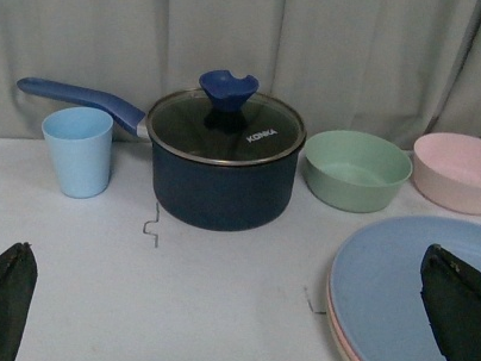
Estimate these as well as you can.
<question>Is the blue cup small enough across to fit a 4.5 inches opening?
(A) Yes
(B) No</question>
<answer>A</answer>
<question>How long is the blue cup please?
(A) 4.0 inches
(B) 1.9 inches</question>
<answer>A</answer>
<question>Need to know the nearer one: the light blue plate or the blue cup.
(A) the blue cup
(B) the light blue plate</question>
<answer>B</answer>
